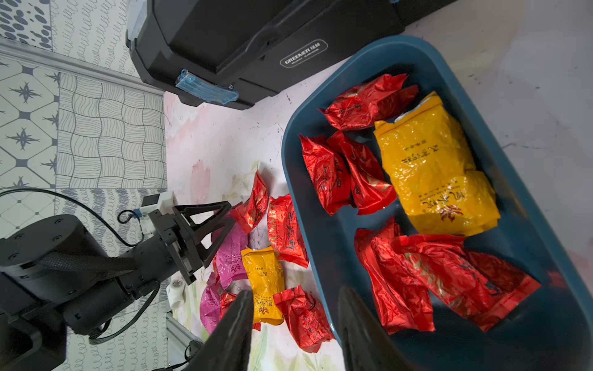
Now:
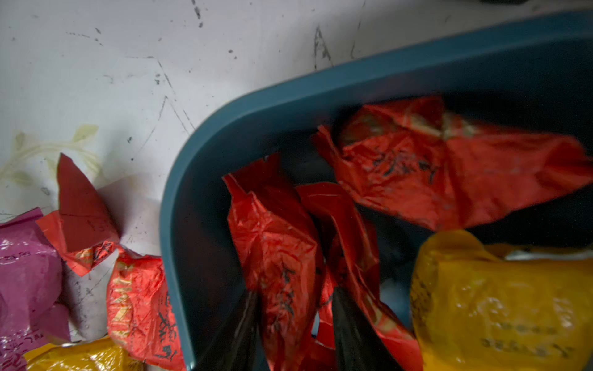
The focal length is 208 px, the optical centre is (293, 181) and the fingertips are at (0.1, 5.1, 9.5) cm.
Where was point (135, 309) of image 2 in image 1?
[277, 226]
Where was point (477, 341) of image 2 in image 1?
[400, 161]
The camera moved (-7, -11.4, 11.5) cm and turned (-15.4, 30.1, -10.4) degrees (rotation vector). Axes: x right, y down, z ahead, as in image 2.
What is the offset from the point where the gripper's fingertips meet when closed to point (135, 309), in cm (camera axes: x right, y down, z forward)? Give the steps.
Same point in image 1: (277, 226)
Lens distortion: small
With the camera's turn undone = (277, 226) rotated by (15.4, -30.1, 10.4) degrees = (147, 156)
Disparity in y = 156 − 309 = -153 px
Pixels from centre = 156 − 181 = -25 px
Depth = (focal length × move down − pixels from centre × move ahead) / disparity = (208 × (-11.4) − (-25) × 11.5) / (-153) = (-2371.2 − (-287.5)) / (-153) = -2083.7 / (-153) = 13.6 cm
Right of the camera ≈ -10.4 cm
Down from the camera ≈ 7.8 cm
Offset = (right, down, depth) − fingertips = (-10.4, 7.8, 13.6) − (0.1, 5.1, 9.5) = (-10.5, 2.7, 4.1) cm
If I closed now, would that point be between the fingertips? no
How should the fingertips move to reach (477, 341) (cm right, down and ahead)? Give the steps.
Same point in image 1: (400, 161)
Lens distortion: small
With the camera's turn undone = (400, 161) rotated by (15.4, -30.1, 10.4) degrees = (291, 116)
Disparity in y = 116 − 341 = -225 px
Pixels from centre = 116 − 181 = -65 px
Depth = (focal length × move down − pixels from centre × move ahead) / disparity = (208 × (-11.4) − (-65) × 11.5) / (-225) = (-2371.2 − (-747.5)) / (-225) = -1623.7 / (-225) = 7.2 cm
Right of the camera ≈ 6.4 cm
Down from the camera ≈ 5.2 cm
Offset = (right, down, depth) − fingertips = (6.4, 5.2, 7.2) − (0.1, 5.1, 9.5) = (6.3, 0.1, -2.3) cm
If I closed now, would that point be between the fingertips? no
